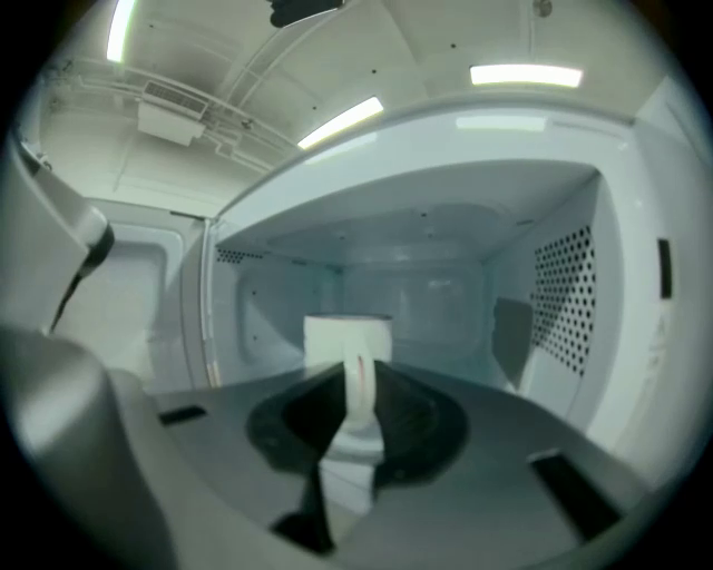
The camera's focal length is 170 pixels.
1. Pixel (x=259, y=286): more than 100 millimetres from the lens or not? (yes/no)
yes
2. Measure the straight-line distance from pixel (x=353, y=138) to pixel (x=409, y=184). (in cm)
3.7 centimetres
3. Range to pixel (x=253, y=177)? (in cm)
261.9 centimetres
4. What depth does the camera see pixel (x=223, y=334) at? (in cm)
15.5 centimetres
